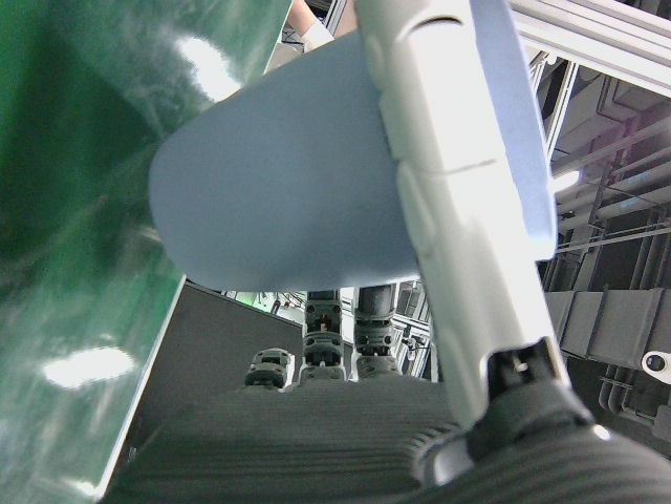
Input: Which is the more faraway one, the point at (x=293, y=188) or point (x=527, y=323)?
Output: point at (x=293, y=188)
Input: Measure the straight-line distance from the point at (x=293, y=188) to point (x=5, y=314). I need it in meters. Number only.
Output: 0.066
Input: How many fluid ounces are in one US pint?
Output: 16 fluid ounces
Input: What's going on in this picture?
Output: A close-up from a robot's hand shows a pale finger-like part across a smooth blue-grey object, beside a shiny green surface in an industrial-looking room.
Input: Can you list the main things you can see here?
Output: Robot hand parts, a blue-grey object, a green surface, overhead pipes
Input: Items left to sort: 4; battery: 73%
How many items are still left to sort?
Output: 4 items
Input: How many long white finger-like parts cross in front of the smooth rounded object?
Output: There is one.
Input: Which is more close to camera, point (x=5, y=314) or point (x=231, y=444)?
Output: point (x=231, y=444)
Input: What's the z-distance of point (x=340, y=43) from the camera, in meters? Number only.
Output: 0.109
